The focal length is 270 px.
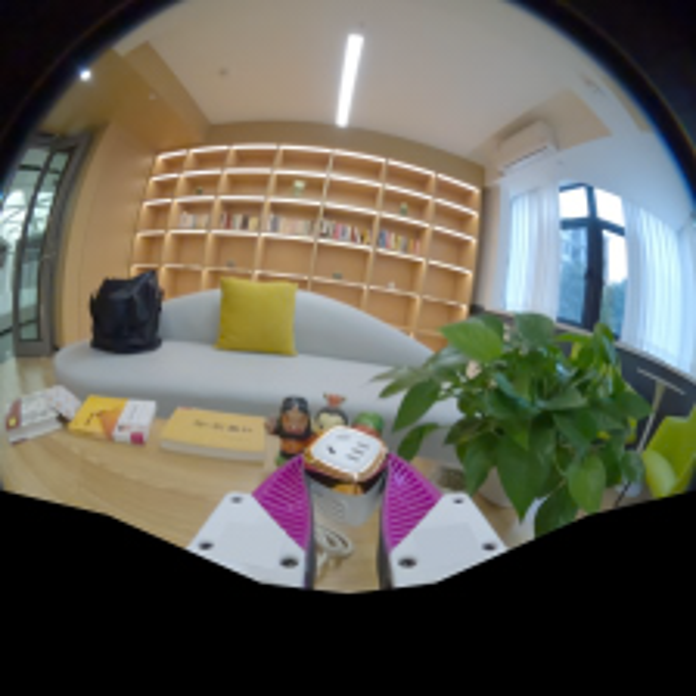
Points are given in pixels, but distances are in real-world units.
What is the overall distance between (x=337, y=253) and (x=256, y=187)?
46.43 inches

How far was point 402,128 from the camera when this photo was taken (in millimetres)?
2017

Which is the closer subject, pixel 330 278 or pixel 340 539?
pixel 340 539

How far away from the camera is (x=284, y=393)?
33.60 inches

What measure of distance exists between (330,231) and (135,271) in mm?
2286

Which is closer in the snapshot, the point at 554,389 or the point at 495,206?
the point at 554,389

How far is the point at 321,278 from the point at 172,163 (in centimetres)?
237.8

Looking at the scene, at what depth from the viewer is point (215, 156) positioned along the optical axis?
7.002 ft

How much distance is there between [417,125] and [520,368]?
2.748 m

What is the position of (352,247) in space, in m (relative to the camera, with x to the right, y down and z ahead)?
(0.042, -1.004, 2.610)

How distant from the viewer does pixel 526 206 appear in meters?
2.189

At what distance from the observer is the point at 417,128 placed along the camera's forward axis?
195.2 centimetres

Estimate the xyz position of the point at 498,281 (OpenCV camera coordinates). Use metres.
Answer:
(1.629, -0.714, 2.570)

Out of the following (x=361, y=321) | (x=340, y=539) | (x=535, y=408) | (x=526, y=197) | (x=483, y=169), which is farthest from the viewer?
(x=483, y=169)

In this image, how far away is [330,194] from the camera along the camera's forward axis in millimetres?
2537

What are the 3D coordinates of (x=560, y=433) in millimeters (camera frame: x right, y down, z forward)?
(231, 94, 215)

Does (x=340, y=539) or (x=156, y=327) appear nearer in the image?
(x=340, y=539)

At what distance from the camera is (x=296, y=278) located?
2630mm

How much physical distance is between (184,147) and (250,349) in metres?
2.638

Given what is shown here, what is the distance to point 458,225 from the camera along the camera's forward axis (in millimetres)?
2789

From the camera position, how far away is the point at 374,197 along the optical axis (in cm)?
260.4

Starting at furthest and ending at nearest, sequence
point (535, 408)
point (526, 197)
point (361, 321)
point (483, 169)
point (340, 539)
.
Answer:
1. point (483, 169)
2. point (526, 197)
3. point (361, 321)
4. point (340, 539)
5. point (535, 408)

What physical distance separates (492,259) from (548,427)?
2.921 metres
